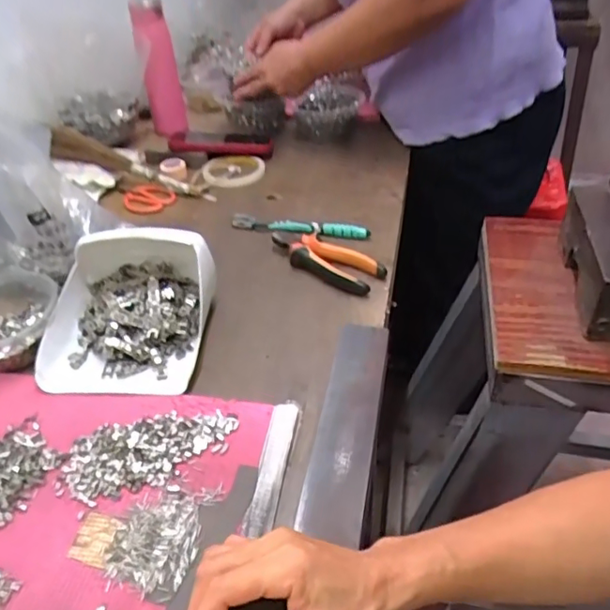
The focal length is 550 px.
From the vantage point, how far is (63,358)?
1.760ft

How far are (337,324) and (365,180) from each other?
325mm

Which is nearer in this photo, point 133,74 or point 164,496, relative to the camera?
point 164,496

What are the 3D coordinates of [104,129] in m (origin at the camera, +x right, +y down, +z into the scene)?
(-0.329, -0.289, 0.909)

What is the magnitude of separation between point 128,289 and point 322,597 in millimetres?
371

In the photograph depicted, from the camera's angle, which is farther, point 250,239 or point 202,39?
point 202,39

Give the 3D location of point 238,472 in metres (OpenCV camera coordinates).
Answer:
(-0.052, 0.132, 0.437)

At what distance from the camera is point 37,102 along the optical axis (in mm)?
927

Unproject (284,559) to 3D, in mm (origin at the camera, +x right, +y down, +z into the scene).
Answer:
(-11, 145, 316)

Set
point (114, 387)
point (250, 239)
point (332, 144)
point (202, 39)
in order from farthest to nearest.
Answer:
point (202, 39) → point (332, 144) → point (250, 239) → point (114, 387)

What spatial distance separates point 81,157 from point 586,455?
1.077 metres

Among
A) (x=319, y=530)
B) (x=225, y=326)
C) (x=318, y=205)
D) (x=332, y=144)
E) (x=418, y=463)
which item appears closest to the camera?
(x=319, y=530)

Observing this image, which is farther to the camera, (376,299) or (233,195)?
(233,195)

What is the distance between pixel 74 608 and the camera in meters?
0.364

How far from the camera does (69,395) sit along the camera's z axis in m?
0.510

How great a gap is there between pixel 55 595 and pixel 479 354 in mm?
743

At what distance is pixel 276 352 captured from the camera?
1.843ft

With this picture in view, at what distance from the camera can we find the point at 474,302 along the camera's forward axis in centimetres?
86.3

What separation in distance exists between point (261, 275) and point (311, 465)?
0.278 meters

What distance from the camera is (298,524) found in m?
0.415

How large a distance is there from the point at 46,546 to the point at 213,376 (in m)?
0.200

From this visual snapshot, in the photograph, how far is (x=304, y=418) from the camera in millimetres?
492

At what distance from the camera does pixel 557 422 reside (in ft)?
2.025
